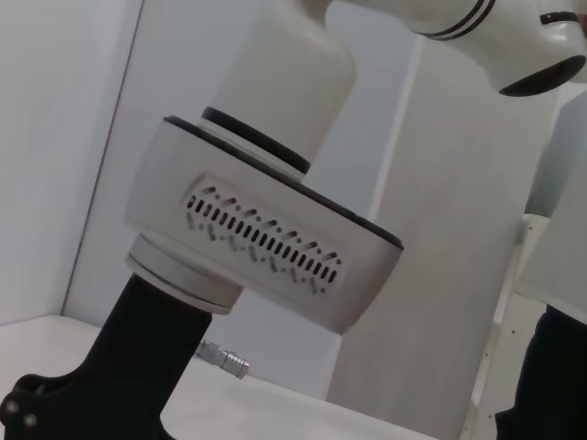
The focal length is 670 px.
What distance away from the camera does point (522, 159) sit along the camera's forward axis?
6.203 feet

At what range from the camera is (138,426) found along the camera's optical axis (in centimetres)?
31.9

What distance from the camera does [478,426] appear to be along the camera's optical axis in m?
1.824

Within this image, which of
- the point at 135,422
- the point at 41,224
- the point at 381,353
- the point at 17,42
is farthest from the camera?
the point at 381,353

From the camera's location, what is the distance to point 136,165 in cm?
92.9

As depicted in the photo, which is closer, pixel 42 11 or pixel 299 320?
pixel 42 11

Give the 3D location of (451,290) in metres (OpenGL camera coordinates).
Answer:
(0.438, -0.196, -1.880)

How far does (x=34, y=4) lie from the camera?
706 millimetres

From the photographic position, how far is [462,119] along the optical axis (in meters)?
1.895

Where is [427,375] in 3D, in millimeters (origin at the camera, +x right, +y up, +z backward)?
(369, -430, -1877)

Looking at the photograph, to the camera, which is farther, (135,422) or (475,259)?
(475,259)

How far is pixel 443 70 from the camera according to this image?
1.906 m

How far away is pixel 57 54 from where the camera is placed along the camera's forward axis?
30.34 inches

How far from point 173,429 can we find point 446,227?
1346 mm

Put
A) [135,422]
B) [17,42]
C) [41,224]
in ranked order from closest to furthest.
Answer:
1. [135,422]
2. [17,42]
3. [41,224]

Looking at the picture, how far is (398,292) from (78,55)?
1.259 meters

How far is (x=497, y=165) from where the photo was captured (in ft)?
6.195

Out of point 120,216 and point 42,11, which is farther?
point 120,216

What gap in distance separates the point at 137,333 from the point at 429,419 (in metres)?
1.700

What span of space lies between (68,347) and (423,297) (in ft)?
4.048

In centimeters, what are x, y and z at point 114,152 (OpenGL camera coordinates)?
(-25.0, 9.4, -93.2)

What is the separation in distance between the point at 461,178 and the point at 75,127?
1.275 meters

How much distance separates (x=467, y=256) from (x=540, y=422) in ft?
2.577
